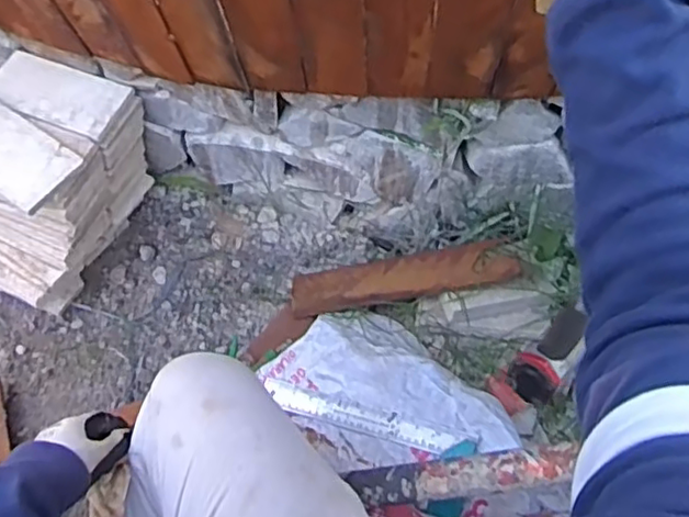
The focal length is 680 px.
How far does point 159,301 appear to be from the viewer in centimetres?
111.1

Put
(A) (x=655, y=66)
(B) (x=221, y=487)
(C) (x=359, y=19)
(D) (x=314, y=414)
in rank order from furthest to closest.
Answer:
1. (D) (x=314, y=414)
2. (C) (x=359, y=19)
3. (B) (x=221, y=487)
4. (A) (x=655, y=66)

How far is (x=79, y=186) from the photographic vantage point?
0.940 m

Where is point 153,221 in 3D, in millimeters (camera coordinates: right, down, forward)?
(-324, -63, 1158)

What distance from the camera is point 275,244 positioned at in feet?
3.765

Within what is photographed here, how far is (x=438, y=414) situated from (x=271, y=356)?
266mm

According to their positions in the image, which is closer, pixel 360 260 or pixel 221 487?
pixel 221 487

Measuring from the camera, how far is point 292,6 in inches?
28.99

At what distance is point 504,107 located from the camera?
35.88 inches

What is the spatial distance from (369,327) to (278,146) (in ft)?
0.999

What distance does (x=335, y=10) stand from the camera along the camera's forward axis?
28.84 inches

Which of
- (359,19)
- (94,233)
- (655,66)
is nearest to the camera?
(655,66)

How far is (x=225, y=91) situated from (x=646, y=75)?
0.690m

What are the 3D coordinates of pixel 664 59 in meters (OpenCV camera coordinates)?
(0.174, -0.108, 0.370)

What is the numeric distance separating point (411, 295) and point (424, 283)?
0.087 ft

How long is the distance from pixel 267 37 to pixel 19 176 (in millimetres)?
390

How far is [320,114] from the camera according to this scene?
0.965 metres

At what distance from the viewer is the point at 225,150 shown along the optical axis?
107.1cm

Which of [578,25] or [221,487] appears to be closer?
[578,25]

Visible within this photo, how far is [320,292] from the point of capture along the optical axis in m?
1.080

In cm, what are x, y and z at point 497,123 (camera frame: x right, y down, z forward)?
(21.3, -18.7, 94.6)

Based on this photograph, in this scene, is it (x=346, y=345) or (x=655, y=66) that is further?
(x=346, y=345)

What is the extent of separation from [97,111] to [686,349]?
0.854 meters
